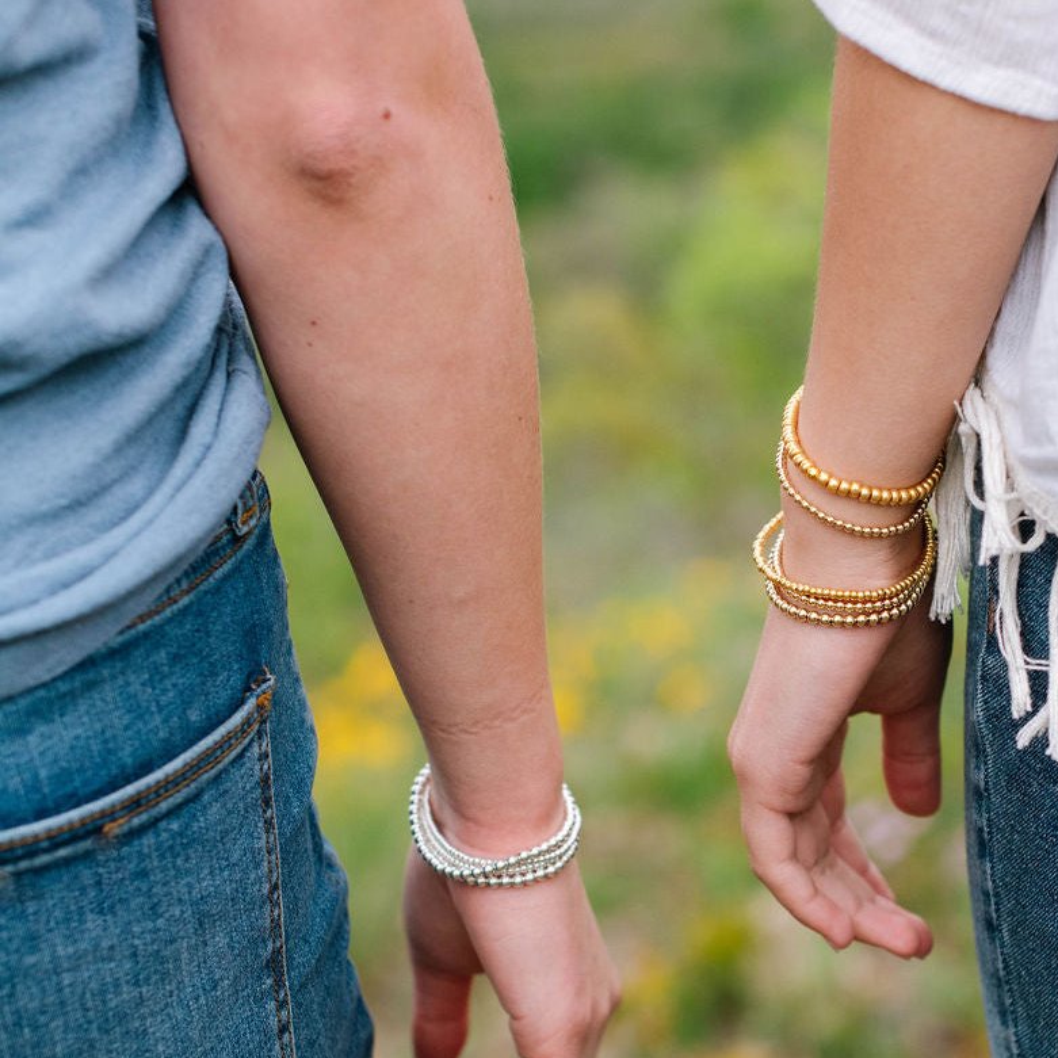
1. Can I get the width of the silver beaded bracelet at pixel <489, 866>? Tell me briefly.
Close to 6.1 cm.
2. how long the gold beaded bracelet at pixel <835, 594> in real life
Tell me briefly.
close to 6.5 cm
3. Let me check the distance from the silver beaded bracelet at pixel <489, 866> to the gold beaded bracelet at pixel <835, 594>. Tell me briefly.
Best guess: 16.2 cm.
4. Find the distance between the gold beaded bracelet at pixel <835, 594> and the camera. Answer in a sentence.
It's 92.3 cm away.
